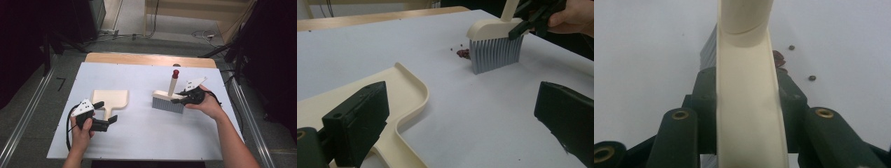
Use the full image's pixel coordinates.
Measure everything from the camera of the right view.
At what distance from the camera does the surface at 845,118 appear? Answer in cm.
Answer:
16.8 centimetres.
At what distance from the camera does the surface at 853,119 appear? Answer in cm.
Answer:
16.7 centimetres.
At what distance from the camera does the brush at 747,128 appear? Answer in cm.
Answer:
7.6 centimetres.
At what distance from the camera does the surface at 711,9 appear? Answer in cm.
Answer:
23.2 centimetres.
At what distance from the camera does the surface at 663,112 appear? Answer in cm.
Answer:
16.3 centimetres.
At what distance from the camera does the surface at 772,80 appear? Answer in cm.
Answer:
8.8 centimetres.
